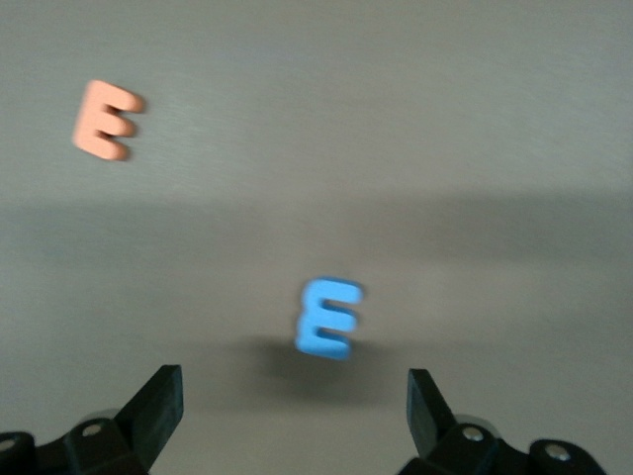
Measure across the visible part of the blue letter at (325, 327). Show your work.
True size: about 3.7 cm
Edges: (319, 356), (336, 278)
Size in pixels = sqrt((336 - 319)^2 + (356 - 278)^2) = 80 px
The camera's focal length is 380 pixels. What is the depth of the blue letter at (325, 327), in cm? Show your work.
Depth = focal length * true size / size in pixels = 380 * 3.7 / 80 = 17.6 cm
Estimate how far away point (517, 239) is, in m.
0.168
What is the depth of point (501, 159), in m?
0.163
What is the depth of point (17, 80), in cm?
17.7
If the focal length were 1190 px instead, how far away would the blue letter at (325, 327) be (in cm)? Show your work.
Depth = focal length * true size / size in pixels = 1190 * 3.7 / 80 = 55.0 cm
